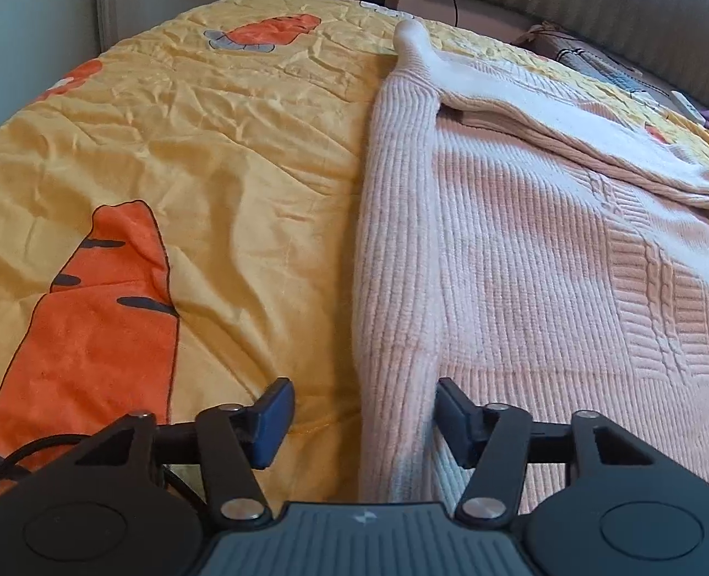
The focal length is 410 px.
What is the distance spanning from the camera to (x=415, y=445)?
13.2 centimetres

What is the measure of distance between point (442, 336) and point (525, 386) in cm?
4.5

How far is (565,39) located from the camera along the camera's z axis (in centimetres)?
103.4

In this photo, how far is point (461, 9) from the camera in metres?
1.21

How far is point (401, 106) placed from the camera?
289mm

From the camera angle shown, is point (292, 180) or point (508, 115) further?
point (508, 115)

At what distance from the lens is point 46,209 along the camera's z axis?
0.20 meters

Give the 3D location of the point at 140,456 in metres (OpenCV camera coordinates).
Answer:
(-0.045, 0.035, 0.074)

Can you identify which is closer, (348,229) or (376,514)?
(376,514)

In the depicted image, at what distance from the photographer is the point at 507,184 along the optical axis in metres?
0.26

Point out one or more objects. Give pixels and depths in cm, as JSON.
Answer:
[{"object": "pale pink ribbed knit sweater", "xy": [534, 254], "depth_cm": 22.3}]

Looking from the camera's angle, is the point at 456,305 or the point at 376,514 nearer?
the point at 376,514

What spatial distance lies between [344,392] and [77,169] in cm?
22.4

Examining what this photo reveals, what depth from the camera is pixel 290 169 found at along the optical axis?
252 millimetres

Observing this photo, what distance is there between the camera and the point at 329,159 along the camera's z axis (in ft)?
0.88

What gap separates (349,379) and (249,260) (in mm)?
76

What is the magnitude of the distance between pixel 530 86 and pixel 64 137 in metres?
0.52

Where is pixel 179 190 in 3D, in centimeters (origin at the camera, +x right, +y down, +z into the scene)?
(-10.3, -5.7, 22.4)
